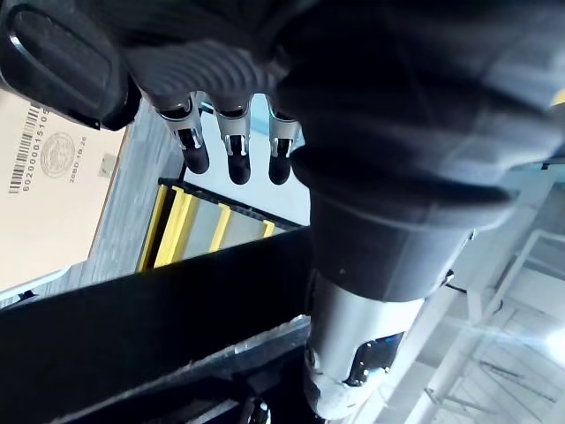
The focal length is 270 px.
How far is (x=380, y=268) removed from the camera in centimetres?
7.4

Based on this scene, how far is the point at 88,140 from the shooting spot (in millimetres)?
418

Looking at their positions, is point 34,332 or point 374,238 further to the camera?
point 34,332

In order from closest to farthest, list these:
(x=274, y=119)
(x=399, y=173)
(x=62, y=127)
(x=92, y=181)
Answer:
(x=399, y=173) < (x=274, y=119) < (x=62, y=127) < (x=92, y=181)

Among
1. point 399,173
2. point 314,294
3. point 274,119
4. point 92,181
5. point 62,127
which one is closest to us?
point 399,173

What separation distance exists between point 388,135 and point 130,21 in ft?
0.240

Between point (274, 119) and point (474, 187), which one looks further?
point (274, 119)

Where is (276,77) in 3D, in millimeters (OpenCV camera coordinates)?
(-3, -38, 72)

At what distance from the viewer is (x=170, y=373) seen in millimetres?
113

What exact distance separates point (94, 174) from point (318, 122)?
1.729ft

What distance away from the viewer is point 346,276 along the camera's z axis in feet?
0.262

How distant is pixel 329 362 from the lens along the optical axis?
96 mm

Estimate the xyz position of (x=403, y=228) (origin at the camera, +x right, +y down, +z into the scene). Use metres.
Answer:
(0.028, 0.002, 0.065)

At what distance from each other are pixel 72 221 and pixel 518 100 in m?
0.583

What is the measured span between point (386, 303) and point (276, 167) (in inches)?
5.28

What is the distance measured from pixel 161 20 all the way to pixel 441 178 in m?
0.080

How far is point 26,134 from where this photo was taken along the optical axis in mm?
311

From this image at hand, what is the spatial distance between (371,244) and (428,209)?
0.017 meters

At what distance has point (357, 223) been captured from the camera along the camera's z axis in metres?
0.069

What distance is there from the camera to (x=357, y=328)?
0.086 meters

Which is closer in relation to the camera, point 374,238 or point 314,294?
point 374,238

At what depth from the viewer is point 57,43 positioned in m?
0.288

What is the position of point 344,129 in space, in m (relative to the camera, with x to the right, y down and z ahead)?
(0.013, -0.021, 0.061)
